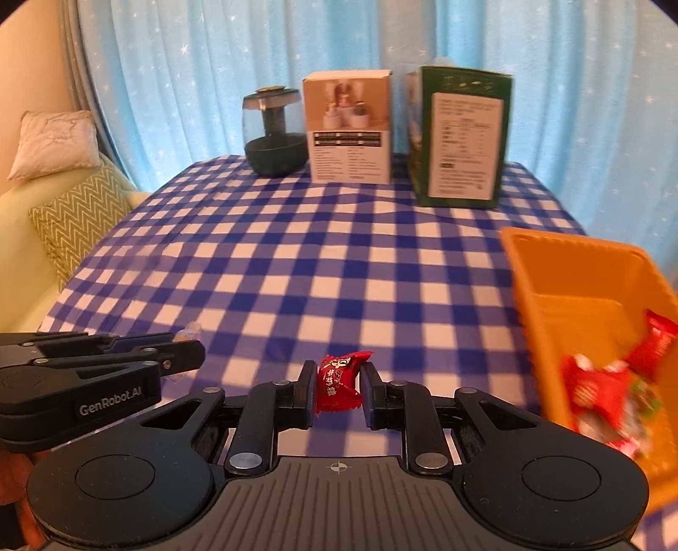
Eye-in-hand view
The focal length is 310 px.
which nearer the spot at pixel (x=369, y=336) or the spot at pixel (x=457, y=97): The spot at pixel (x=369, y=336)
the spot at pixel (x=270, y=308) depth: 307 mm
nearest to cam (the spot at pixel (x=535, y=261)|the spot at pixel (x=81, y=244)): The spot at pixel (x=535, y=261)
